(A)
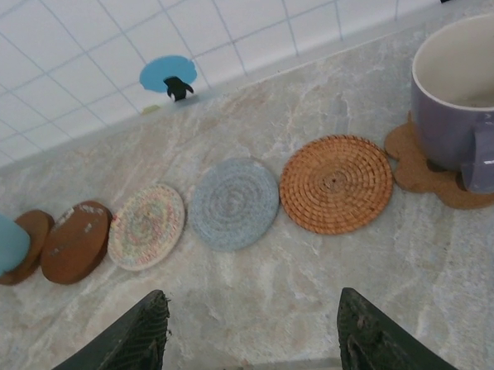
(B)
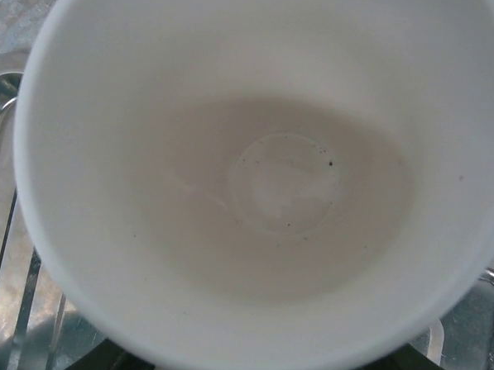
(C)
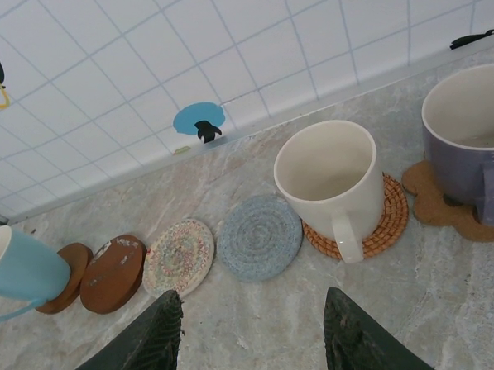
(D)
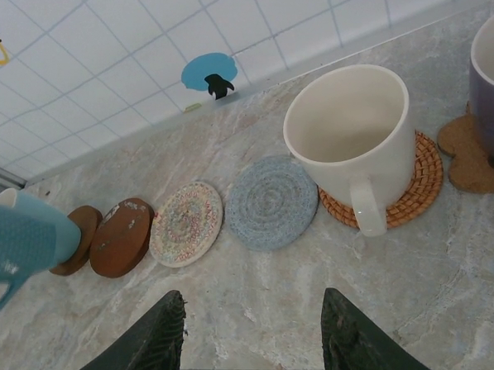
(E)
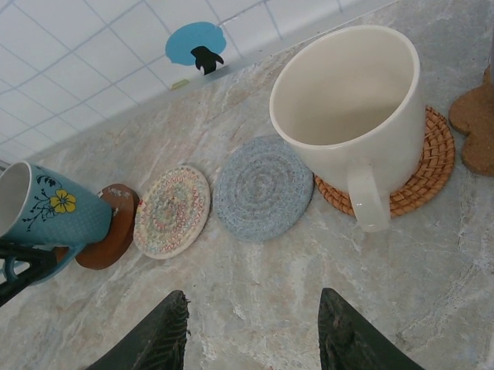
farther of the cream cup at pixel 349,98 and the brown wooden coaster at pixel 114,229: The brown wooden coaster
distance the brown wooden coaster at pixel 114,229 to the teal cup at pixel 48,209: 8.6 cm
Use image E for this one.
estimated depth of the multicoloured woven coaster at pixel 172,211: 35.1 cm
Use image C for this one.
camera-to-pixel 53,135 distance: 55.2 cm
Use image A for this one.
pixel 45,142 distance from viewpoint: 59.2 cm
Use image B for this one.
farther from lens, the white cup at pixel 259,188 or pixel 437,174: The white cup at pixel 259,188
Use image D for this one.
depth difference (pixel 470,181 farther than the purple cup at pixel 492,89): 5.9 cm
